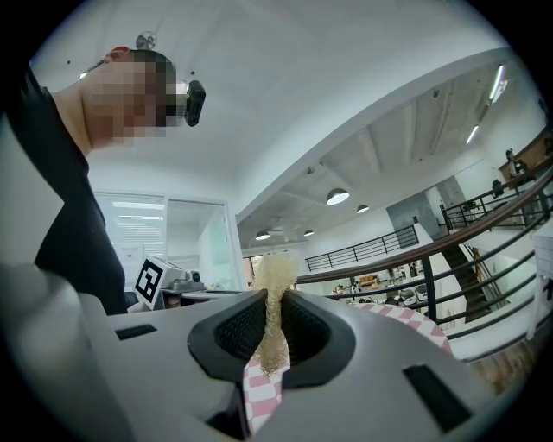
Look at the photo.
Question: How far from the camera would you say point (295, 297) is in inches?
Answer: 3.5 inches.

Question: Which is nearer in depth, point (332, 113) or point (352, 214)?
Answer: Point (332, 113).

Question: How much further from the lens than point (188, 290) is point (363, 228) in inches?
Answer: 204.2 inches.

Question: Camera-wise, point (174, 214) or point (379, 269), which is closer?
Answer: Point (379, 269).

